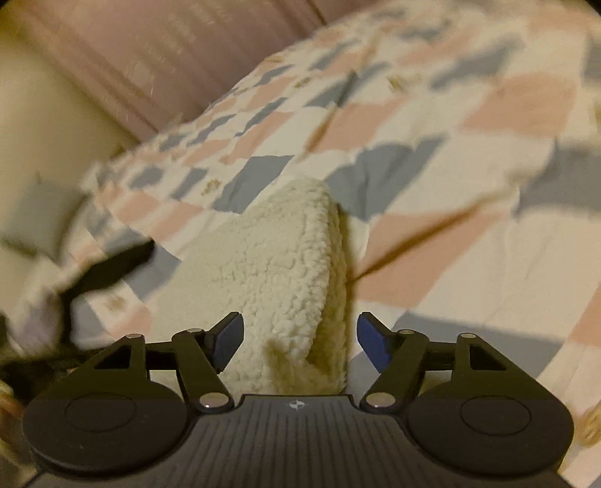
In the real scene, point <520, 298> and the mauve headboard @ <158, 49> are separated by 191.2cm, point to point.
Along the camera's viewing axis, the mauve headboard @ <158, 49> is 118.0cm out.
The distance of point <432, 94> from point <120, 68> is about 186.3cm.
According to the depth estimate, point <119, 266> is 55.9cm from the camera.
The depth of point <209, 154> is 68.0cm.
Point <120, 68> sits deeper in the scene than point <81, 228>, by 18.5cm.
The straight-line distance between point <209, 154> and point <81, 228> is 87.3cm.
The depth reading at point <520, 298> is 15.4cm.
